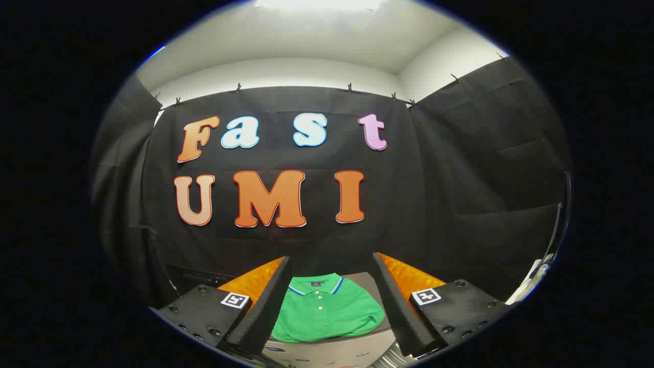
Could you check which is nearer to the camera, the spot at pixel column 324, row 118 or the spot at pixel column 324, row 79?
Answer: The spot at pixel column 324, row 118
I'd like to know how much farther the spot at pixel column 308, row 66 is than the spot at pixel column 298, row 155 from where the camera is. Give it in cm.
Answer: Roughly 29.8 cm
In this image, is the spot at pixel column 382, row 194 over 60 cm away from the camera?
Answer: Yes
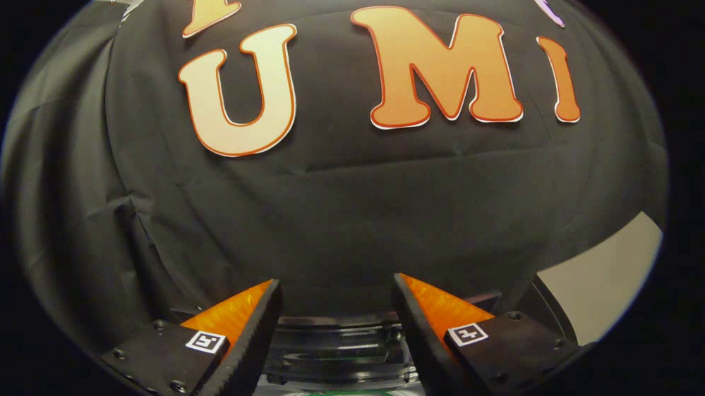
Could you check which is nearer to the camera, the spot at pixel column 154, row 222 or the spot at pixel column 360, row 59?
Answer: The spot at pixel column 360, row 59
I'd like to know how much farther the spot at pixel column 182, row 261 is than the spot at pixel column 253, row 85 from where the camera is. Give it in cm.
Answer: Roughly 13.7 cm
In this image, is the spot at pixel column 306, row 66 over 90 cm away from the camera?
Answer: No
